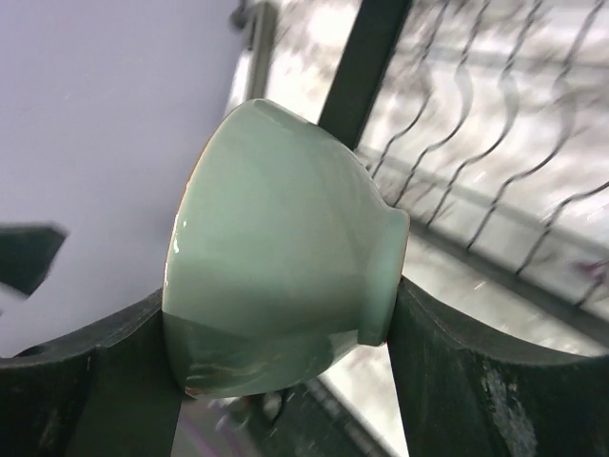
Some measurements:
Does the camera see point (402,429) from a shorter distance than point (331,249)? no
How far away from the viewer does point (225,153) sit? 10.7 centimetres
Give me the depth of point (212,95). 63.1 centimetres
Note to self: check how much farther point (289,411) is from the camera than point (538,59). 17.7 centimetres
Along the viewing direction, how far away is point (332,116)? 31.3 centimetres
